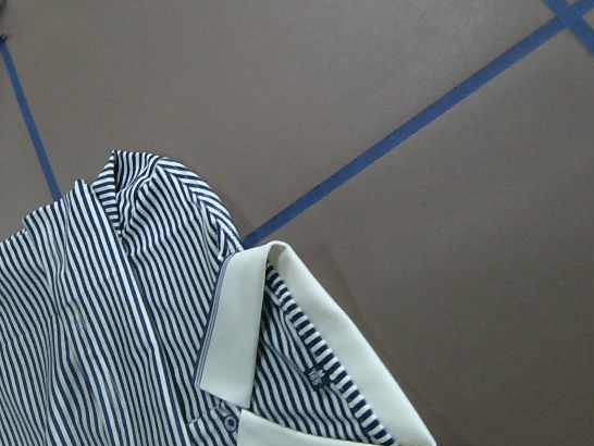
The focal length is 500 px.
Next: depth of the point at 189,267 minus depth of the point at 442,259. In centimetres, please. Answer: 7.4 centimetres
Can you tell how far the point at 2,264 is from the camera, in centimetres? Answer: 45.2 centimetres
Along the viewing direction, how far away is the point at 458,61, in centimetres? Answer: 32.3 centimetres
